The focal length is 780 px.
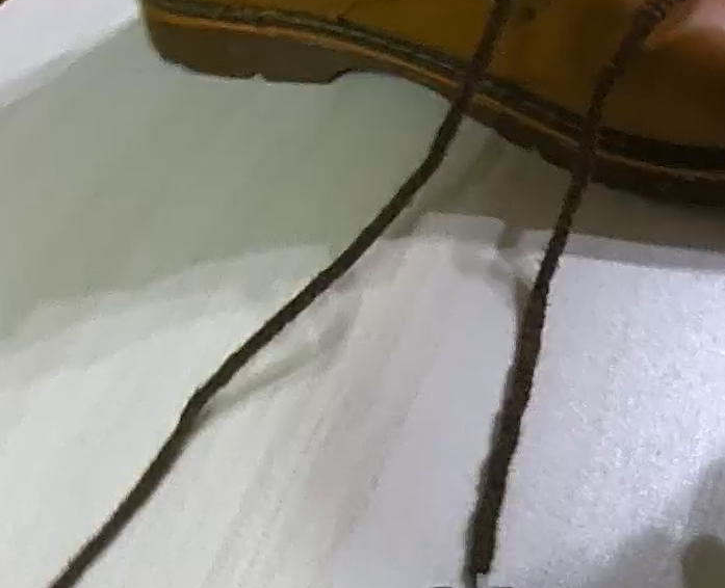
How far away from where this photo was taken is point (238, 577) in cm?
19.0

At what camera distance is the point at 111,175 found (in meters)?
0.28

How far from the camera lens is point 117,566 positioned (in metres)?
0.20

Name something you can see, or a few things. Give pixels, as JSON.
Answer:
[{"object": "dark lace", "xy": [519, 357]}]

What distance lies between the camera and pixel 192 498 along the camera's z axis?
205 millimetres

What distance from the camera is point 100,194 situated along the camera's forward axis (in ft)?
0.91

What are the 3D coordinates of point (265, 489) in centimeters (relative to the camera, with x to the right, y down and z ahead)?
(-2.7, 5.2, 20.4)

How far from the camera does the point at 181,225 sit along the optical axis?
0.26 metres

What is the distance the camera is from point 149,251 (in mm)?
259

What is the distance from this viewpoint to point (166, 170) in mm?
278
